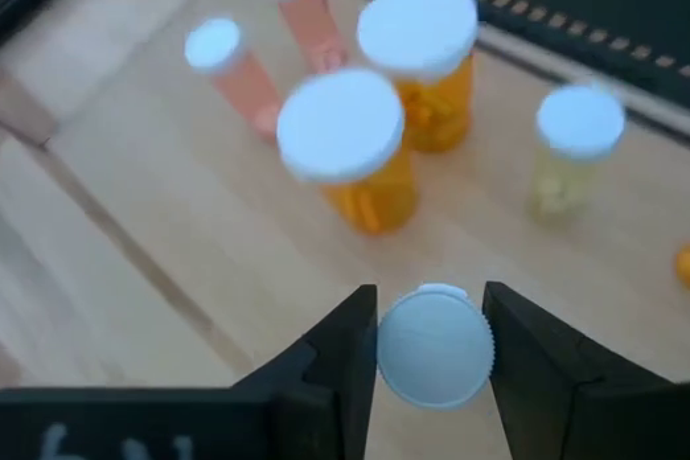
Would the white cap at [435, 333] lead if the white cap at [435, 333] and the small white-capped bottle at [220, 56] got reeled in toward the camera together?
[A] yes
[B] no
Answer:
A
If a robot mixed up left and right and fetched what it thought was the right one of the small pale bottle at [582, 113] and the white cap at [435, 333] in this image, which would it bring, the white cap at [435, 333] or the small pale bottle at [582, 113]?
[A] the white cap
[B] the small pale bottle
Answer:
A
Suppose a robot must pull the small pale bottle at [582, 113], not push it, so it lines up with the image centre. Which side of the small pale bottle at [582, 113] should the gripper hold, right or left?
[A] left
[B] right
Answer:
A
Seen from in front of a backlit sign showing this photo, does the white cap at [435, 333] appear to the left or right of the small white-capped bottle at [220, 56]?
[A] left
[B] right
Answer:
B
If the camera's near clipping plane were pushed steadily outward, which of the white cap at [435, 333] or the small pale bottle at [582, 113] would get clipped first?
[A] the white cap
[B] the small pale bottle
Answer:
A
